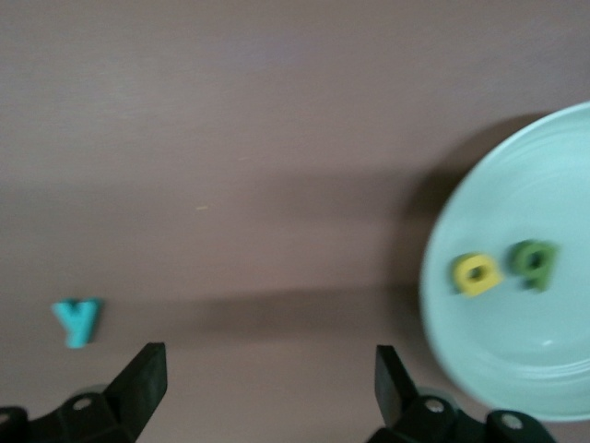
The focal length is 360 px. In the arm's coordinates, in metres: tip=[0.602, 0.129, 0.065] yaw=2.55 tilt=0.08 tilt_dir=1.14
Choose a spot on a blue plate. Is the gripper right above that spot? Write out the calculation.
Blue plate: pixel (513, 343)
Where the gripper would land: (278, 293)
Offset right in the image: about 0.157 m
Offset up in the image: about -0.037 m
Image right, in the arm's axes = (cos(yaw), sin(yaw)) = (cos(2.55), sin(2.55)) = (-0.830, 0.558)
Image up, in the arm's axes = (-sin(yaw), cos(yaw)) = (-0.558, -0.830)
Move = offset right * image right + offset up * image up = 0.157 * (-0.830, 0.558) + (-0.037) * (-0.558, -0.830) = (-0.110, 0.118) m
Goal = tip + move = (0.602, 0.129) + (-0.110, 0.118) = (0.492, 0.247) m
Distance to move = sqrt((-0.110)^2 + 0.118^2) = 0.161 m
Lined up (within 0.02 m)? 0.161 >= 0.02, so no
